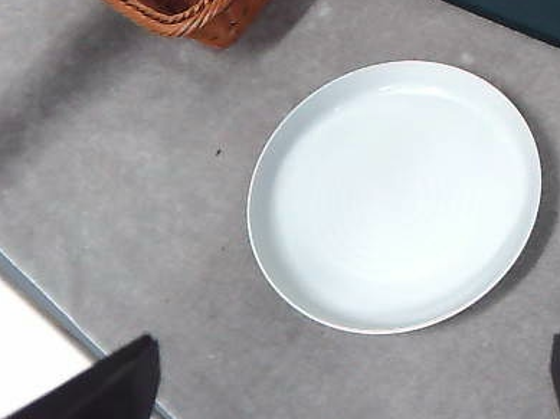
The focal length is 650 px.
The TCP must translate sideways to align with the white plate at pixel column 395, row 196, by 2.5 cm to the right.
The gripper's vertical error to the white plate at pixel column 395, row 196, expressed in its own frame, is 7.6 cm down.
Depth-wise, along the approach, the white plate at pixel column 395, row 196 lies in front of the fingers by 28.1 cm.
